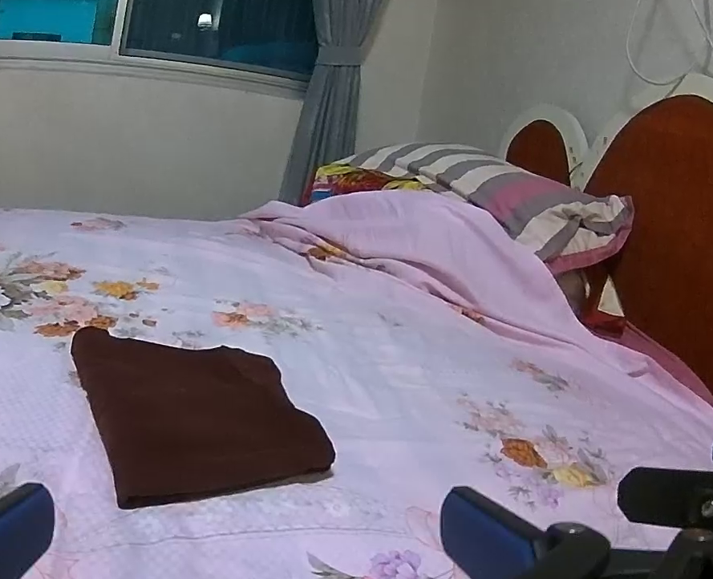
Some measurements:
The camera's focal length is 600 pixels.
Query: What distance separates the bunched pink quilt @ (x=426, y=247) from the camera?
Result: approximately 115 cm
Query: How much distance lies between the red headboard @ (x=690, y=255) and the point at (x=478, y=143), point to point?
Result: approximately 99 cm
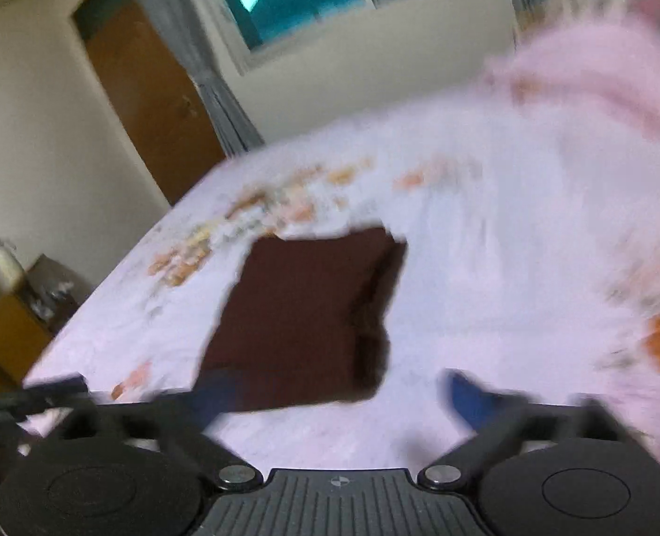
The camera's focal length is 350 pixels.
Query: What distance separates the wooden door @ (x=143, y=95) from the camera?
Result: approximately 195 cm
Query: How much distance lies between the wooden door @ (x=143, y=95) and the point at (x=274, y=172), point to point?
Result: approximately 177 cm
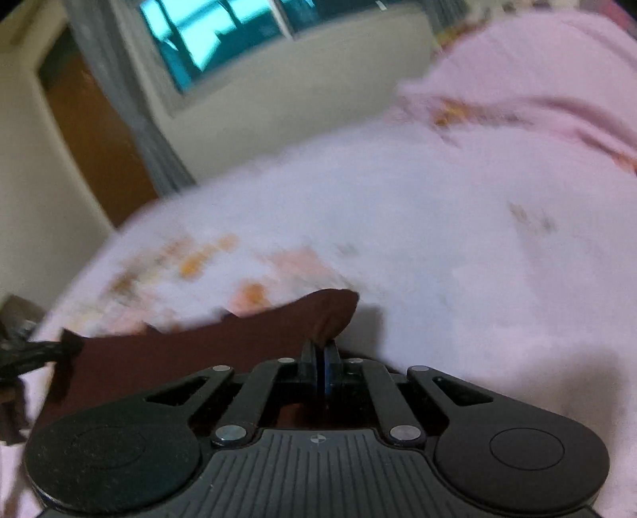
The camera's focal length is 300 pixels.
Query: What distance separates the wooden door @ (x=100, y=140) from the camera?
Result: approximately 156 cm
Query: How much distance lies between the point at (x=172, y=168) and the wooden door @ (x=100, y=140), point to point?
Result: approximately 78 cm
